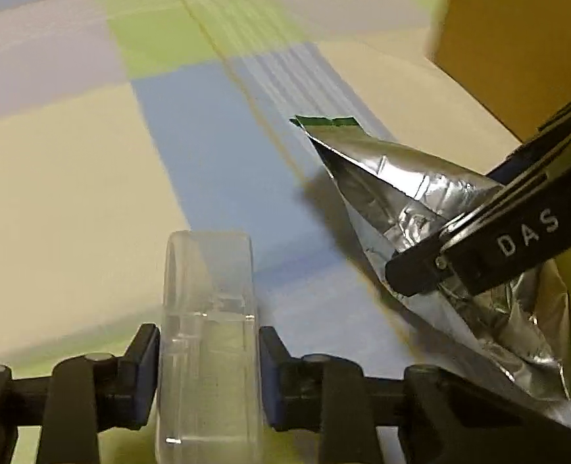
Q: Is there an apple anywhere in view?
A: No, there isn't.
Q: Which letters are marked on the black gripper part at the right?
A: The letters "DAS" are marked on it in a light color.
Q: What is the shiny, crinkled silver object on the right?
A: A foil pouch or wrapper
Q: Work out whether the spot at pixel (x=122, y=297) or the checked tablecloth seen at (x=23, y=166) is the more distant one.
A: The checked tablecloth seen at (x=23, y=166).
